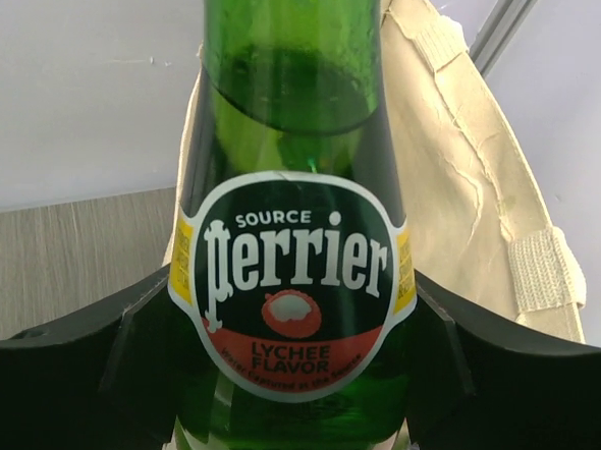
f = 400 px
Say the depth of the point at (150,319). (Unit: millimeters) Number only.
92
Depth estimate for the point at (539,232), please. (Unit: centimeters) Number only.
19.0
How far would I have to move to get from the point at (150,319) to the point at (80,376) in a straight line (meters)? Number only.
0.029
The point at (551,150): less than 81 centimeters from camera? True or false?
true
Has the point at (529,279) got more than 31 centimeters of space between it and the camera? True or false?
false
